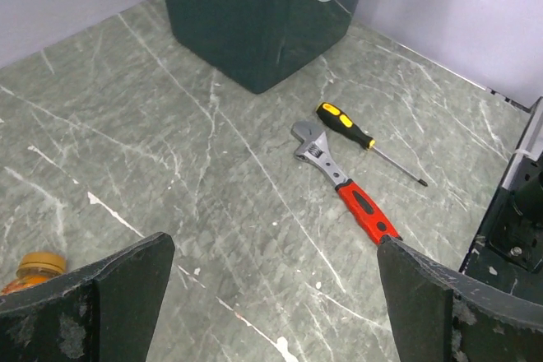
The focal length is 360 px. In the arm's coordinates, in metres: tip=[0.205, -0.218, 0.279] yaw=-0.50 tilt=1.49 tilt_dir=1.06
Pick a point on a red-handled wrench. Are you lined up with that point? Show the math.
Red-handled wrench: at (312, 152)
Going straight down, the gripper lands at: (249, 360)
Error right in the picture ≈ 0.070 m
Error up in the picture ≈ 0.275 m
Picture right, in the arm's axes = (cos(yaw), sin(yaw)) = (cos(-0.50), sin(-0.50)) = (0.878, -0.479)
Picture up, in the arm's axes = (-sin(yaw), cos(yaw)) = (0.479, 0.878)
Move = error right × picture right + error up × picture up = 0.070 × (0.878, -0.479) + 0.275 × (0.479, 0.878) = (0.193, 0.208) m
New position = tip + move = (0.205, -0.218) + (0.193, 0.208) = (0.398, -0.010) m
Distance to move = √(0.193² + 0.208²) = 0.284 m
Lined up (within 0.02 m)? 0.284 ≥ 0.02, so no
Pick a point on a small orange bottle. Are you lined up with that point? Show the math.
Small orange bottle: at (44, 265)
Going straight down, the gripper lands at: (249, 360)
Error right in the picture ≈ -0.210 m
Error up in the picture ≈ 0.072 m
Picture right, in the arm's axes = (cos(yaw), sin(yaw)) = (cos(-0.50), sin(-0.50)) = (0.878, -0.479)
Picture up, in the arm's axes = (-sin(yaw), cos(yaw)) = (0.479, 0.878)
Move = error right × picture right + error up × picture up = -0.210 × (0.878, -0.479) + 0.072 × (0.479, 0.878) = (-0.150, 0.164) m
New position = tip + move = (0.205, -0.218) + (-0.150, 0.164) = (0.055, -0.054) m
Distance to move = √((-0.150)² + 0.164²) = 0.222 m
Lined up (within 0.02 m)? 0.222 ≥ 0.02, so no
